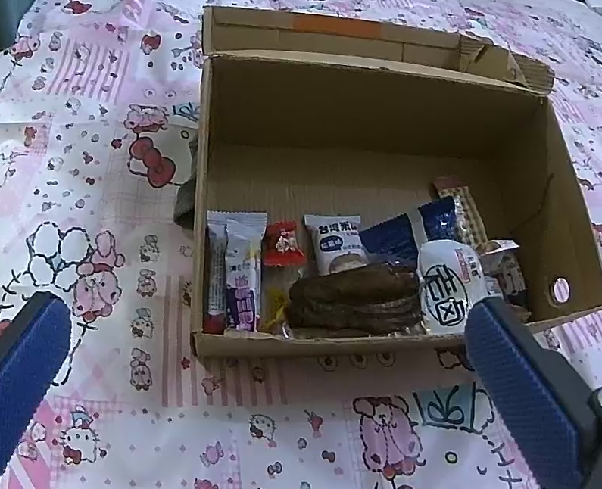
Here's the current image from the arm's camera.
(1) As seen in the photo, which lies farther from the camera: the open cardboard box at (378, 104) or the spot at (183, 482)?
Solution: open cardboard box at (378, 104)
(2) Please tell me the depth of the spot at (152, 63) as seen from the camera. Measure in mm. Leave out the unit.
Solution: 505
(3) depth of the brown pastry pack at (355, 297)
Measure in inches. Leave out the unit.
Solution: 12.1
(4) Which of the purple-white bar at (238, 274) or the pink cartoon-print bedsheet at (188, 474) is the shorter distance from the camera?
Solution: pink cartoon-print bedsheet
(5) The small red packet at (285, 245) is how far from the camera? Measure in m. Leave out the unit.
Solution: 0.337
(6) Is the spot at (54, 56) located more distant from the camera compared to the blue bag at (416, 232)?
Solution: yes
